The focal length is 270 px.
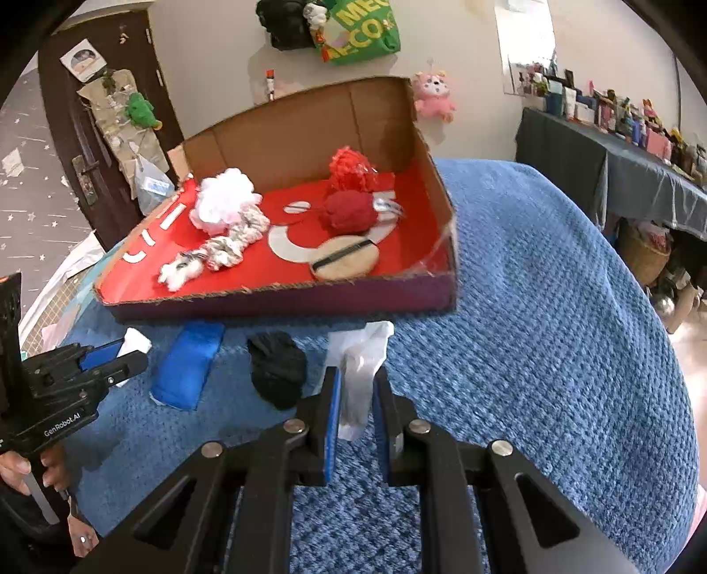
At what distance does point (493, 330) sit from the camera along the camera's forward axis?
0.151 m

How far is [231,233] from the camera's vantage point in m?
0.259

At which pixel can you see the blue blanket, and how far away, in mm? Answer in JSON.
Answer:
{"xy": [553, 331], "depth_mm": 138}

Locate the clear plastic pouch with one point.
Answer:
[360,367]

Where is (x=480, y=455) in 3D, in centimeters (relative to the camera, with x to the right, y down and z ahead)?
(3.7, 4.3, 6.4)

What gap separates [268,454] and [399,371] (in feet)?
0.326

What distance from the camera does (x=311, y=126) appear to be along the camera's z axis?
0.983ft

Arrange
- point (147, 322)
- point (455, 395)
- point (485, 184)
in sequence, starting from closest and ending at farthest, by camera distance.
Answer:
point (455, 395) → point (147, 322) → point (485, 184)

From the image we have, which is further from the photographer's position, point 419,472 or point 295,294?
point 295,294

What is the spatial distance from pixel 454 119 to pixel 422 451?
133.1 centimetres

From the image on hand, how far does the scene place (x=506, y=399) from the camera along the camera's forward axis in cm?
12.0

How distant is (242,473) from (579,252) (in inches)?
10.89

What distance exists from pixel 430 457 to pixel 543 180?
393mm

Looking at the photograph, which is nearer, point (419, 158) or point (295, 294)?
point (295, 294)

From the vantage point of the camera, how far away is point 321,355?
166 millimetres

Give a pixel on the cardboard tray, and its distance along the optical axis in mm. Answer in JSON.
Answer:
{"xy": [283, 305], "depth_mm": 169}

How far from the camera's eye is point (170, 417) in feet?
0.490

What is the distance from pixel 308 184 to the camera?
1.182 ft

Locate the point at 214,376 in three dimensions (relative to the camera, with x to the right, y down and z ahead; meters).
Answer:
(-0.099, 0.050, 0.169)

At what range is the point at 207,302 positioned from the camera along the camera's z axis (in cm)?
16.9
